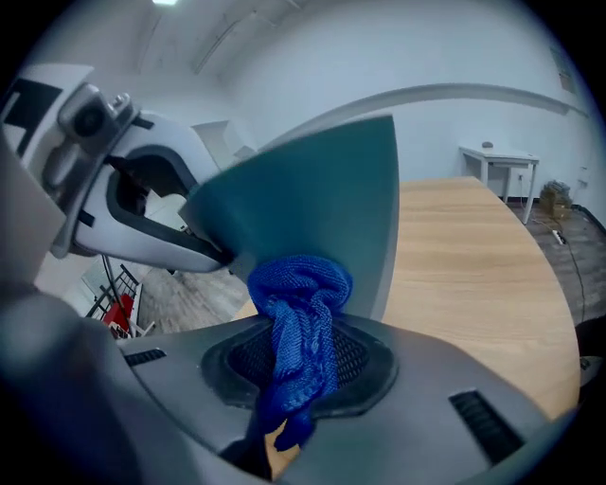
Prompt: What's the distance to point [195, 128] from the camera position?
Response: 1499 mm

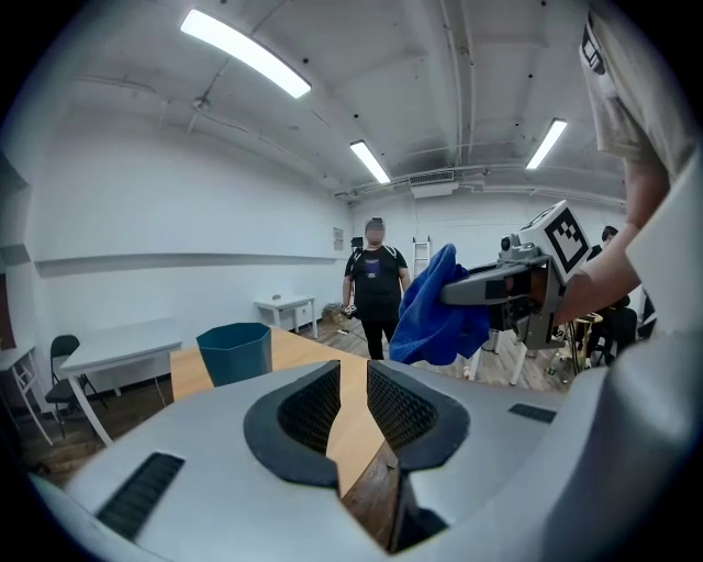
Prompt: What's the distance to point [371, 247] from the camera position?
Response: 1730 mm

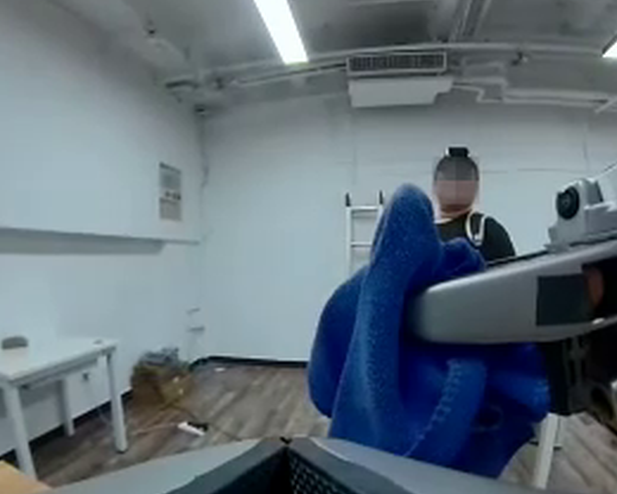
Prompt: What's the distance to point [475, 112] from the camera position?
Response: 3795 mm

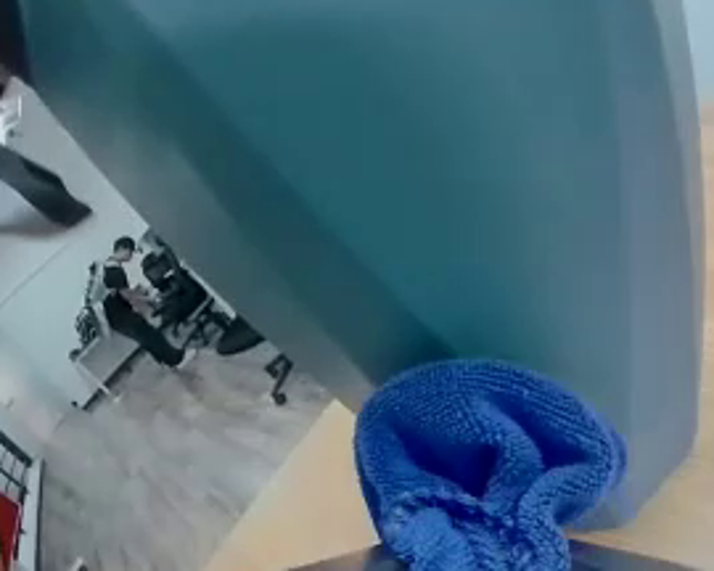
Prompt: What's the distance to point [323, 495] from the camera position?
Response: 336 mm

